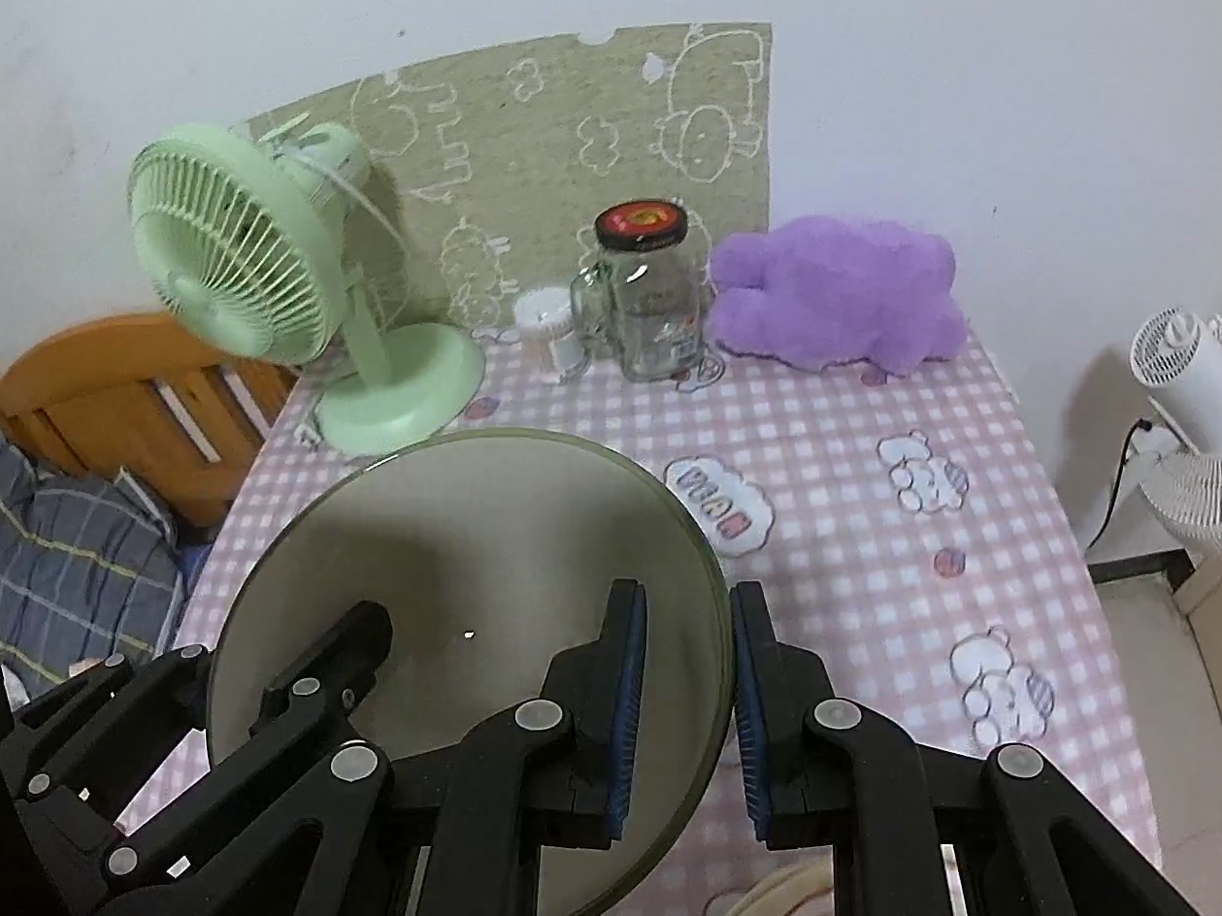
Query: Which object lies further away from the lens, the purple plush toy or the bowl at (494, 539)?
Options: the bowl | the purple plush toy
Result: the purple plush toy
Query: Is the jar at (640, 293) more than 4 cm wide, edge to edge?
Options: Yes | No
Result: Yes
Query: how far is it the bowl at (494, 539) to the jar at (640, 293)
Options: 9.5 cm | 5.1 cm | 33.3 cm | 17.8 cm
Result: 33.3 cm
